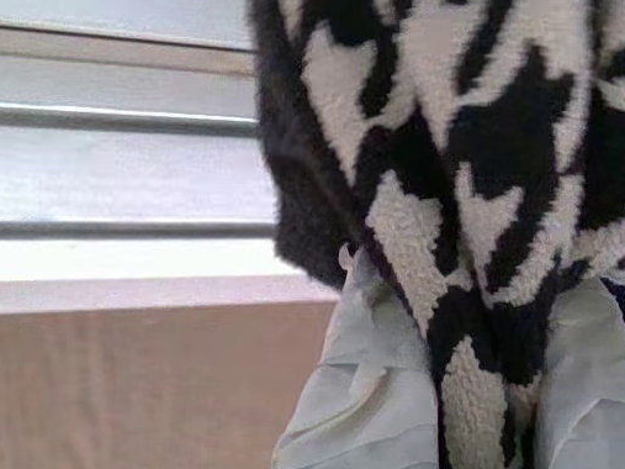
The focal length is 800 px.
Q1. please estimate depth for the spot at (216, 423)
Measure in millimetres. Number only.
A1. 514

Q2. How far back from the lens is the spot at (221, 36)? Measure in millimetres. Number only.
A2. 415

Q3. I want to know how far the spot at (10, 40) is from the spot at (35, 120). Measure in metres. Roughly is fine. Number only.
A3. 0.04

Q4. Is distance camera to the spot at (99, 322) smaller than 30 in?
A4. yes

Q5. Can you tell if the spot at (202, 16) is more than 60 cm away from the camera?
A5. no

